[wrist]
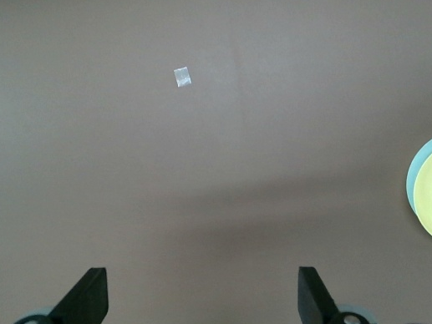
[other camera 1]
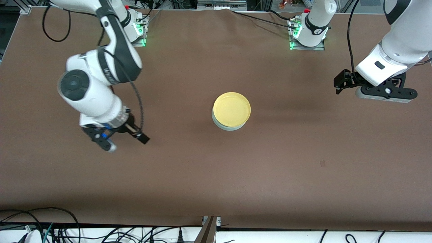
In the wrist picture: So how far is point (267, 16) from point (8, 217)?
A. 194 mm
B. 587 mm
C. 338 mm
B. 587 mm
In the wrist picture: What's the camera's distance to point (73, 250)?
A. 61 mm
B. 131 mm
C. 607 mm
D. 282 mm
C. 607 mm
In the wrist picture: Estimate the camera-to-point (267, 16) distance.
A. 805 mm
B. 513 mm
B. 513 mm
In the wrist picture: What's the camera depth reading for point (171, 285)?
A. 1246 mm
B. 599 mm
B. 599 mm
